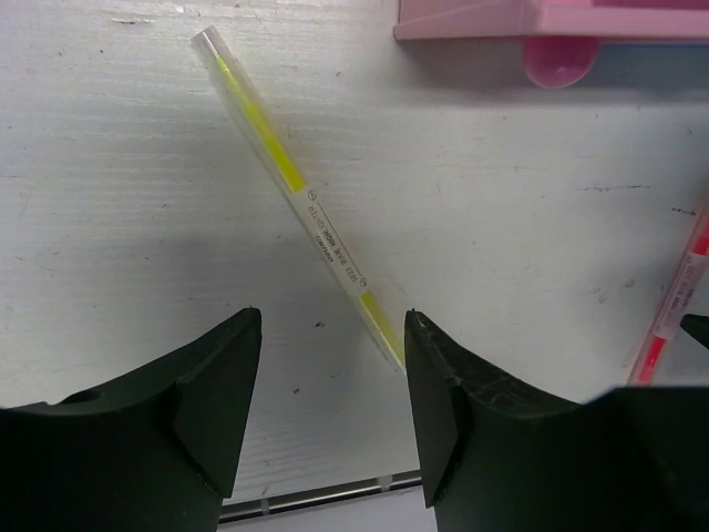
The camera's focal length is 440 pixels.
Give me the fingertip distance to the pink bin at column 565, row 32. Answer in centimeters. Roughly is fine. Answer: 10
